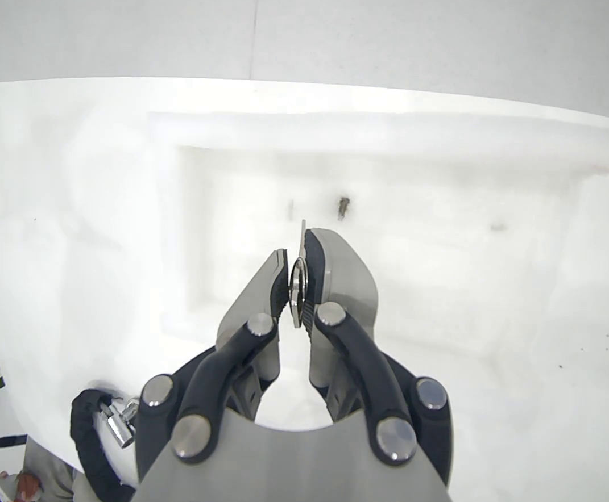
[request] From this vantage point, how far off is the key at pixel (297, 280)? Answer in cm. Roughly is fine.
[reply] around 11 centimetres
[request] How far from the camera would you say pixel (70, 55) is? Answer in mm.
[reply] around 885 millimetres
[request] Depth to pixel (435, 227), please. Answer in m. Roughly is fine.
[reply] around 0.16 metres
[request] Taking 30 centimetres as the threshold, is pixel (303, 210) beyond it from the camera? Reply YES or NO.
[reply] NO
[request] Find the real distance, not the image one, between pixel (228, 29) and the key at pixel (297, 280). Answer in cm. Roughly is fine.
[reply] around 91 centimetres
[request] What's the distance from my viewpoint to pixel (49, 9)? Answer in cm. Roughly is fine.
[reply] around 87 centimetres
